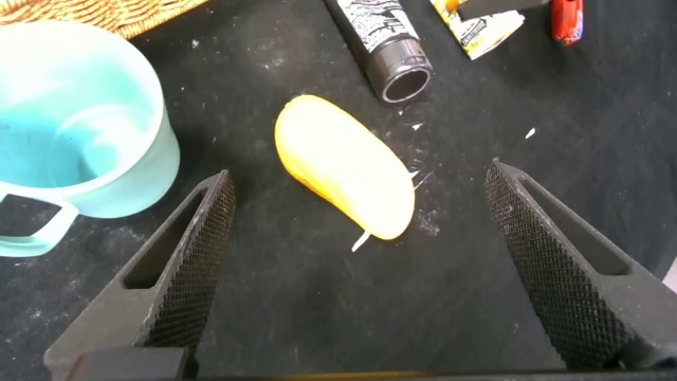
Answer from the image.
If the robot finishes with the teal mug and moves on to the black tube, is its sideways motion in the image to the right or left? right
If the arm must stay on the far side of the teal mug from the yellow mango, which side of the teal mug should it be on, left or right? left
